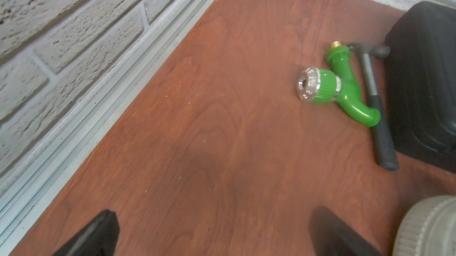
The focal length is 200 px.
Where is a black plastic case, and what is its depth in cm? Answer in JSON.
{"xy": [448, 63], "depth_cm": 20.8}
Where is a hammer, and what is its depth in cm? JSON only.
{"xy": [365, 49], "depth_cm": 29.1}
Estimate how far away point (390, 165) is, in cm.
21.2
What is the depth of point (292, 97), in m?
0.272
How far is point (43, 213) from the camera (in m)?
0.198
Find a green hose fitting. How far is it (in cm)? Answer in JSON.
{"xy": [322, 85], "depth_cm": 23.1}
